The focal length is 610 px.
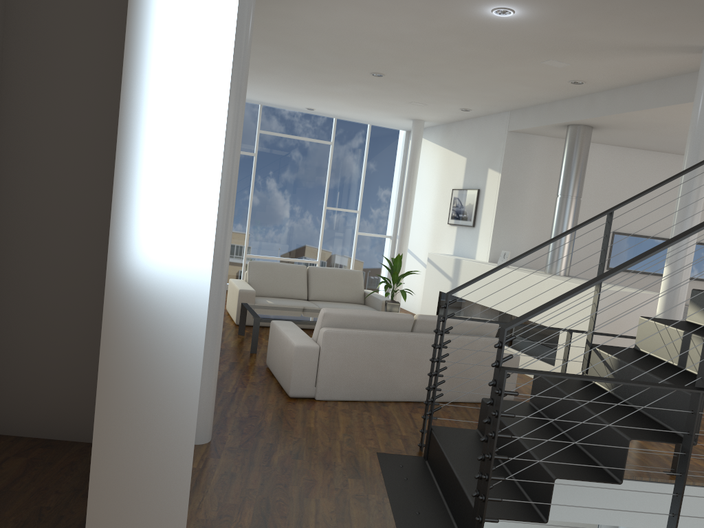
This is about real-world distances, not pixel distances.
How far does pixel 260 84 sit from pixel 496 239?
2963mm

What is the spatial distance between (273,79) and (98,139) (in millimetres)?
3801

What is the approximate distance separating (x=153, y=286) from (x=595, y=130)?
561 centimetres

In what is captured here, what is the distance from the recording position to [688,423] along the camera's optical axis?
2112 mm

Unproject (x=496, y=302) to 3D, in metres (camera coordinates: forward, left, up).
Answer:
(5.64, -1.34, -0.21)

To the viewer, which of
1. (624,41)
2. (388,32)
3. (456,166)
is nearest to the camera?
(624,41)

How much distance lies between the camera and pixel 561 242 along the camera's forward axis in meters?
5.53

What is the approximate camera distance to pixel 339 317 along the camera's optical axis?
3.79 m

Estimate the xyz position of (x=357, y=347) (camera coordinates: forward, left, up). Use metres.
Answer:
(3.78, -0.04, -0.42)

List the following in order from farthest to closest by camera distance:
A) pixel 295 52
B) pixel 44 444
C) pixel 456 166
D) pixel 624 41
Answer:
1. pixel 456 166
2. pixel 295 52
3. pixel 624 41
4. pixel 44 444

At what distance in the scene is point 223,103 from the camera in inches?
31.9

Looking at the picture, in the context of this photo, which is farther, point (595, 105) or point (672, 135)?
point (672, 135)

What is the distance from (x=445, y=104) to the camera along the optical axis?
632cm

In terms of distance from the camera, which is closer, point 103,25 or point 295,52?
point 103,25

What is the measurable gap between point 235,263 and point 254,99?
2.08 metres

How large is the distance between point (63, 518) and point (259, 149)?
20.6ft

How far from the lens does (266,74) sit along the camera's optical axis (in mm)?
5926

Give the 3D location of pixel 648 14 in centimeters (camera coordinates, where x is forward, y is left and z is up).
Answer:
(326, -159, 142)

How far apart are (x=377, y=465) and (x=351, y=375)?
3.18ft

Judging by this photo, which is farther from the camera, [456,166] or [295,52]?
[456,166]

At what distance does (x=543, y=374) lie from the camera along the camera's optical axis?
2.02m

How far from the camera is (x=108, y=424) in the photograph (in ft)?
2.69

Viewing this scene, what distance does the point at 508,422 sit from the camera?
2.69 m
